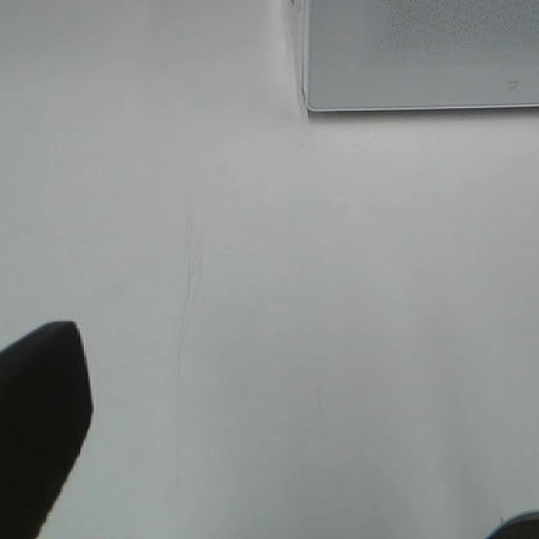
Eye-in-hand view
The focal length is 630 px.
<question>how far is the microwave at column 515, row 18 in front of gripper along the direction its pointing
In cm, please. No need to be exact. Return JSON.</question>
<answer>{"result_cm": 42}</answer>
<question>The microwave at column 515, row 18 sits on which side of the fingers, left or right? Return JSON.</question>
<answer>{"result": "right"}</answer>
